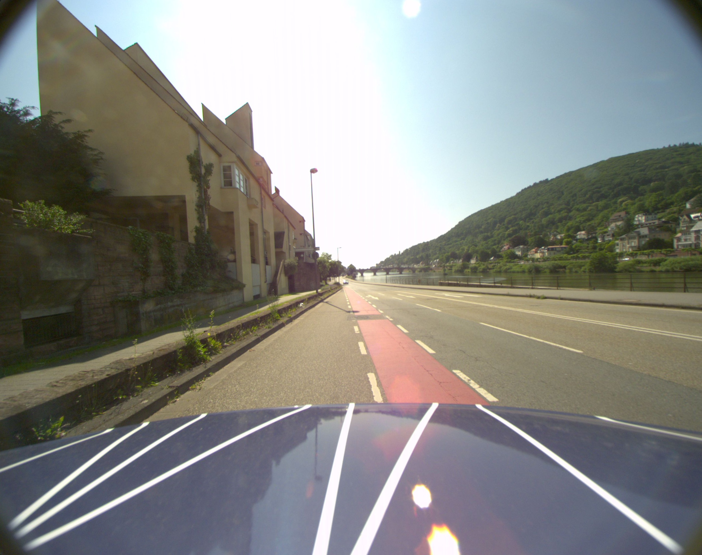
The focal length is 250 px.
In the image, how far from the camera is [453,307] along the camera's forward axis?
12477 mm

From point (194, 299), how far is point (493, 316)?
11.8 m

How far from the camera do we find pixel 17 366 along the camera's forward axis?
4671 millimetres

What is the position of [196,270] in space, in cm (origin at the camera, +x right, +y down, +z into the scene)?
(-719, -45, 1139)

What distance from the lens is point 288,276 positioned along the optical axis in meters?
25.4

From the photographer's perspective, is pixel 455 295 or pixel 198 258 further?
pixel 455 295

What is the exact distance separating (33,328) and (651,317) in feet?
56.9

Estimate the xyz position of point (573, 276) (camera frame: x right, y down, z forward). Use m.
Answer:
(15.59, -0.30, 17.38)

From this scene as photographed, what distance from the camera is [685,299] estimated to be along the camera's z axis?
10915mm

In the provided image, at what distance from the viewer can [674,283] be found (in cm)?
1291

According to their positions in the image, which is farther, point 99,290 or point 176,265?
point 176,265

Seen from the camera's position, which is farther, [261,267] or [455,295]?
[455,295]

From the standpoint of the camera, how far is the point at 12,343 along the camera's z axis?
182 inches

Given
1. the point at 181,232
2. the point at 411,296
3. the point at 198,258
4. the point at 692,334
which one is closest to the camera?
the point at 692,334

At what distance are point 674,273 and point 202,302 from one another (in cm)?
2333

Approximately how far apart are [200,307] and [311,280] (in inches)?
968

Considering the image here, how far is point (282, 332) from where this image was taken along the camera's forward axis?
811 cm

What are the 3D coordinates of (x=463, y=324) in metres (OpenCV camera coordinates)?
(3.68, 1.48, 8.17)

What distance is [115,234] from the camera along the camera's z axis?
7126 millimetres

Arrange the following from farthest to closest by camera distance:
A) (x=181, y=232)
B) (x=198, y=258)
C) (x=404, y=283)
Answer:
(x=404, y=283)
(x=181, y=232)
(x=198, y=258)

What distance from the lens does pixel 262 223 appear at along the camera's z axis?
20281 millimetres

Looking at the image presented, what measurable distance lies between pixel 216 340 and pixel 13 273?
384cm

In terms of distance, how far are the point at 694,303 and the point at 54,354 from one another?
20814 millimetres
